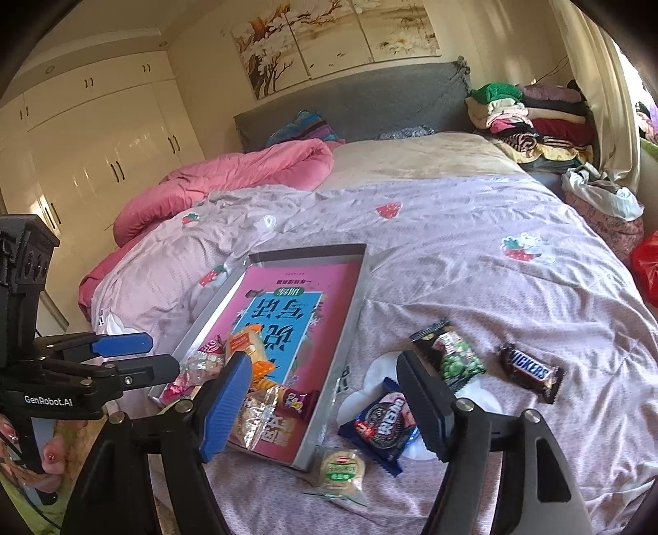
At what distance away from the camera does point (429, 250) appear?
0.359 metres

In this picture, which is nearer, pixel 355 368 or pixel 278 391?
pixel 278 391

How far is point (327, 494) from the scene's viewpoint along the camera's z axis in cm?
14.5

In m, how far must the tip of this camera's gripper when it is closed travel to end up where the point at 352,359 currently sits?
0.141

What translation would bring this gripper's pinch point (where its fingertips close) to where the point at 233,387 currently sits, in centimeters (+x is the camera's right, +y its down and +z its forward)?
(-3.9, 0.4, -3.6)

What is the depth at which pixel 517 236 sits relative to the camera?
0.321 m

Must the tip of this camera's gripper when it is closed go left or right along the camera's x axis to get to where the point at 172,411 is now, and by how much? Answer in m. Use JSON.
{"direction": "left", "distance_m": 0.055}

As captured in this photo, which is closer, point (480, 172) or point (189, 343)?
point (189, 343)

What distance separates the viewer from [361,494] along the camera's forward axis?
0.149 metres

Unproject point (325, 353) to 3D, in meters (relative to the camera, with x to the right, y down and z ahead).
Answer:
(-0.001, 0.072, 0.271)

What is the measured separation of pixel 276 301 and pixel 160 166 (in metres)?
2.703

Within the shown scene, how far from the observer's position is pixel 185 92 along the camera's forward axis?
6.566ft

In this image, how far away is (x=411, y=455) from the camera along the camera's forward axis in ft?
0.538

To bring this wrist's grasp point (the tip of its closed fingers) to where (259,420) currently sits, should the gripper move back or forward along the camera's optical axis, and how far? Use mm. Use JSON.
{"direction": "forward", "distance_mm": 69}

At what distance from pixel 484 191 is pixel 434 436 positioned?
0.605 metres

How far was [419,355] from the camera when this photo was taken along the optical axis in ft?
0.755

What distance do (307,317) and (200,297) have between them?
232 mm

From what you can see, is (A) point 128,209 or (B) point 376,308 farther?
(A) point 128,209

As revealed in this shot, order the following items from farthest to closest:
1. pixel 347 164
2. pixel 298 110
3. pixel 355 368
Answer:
pixel 298 110 > pixel 347 164 > pixel 355 368

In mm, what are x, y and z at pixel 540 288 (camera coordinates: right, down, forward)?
(261, 1, 226)

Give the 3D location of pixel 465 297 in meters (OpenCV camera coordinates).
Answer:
(0.160, 0.011, 0.258)

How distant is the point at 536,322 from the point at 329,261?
305 millimetres

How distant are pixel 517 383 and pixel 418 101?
2.069 m

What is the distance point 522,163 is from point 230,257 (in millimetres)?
1590

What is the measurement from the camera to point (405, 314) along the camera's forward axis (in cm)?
27.6

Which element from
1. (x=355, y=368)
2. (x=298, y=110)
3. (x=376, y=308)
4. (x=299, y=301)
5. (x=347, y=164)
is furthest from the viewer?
(x=298, y=110)

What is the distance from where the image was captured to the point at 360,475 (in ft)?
0.497
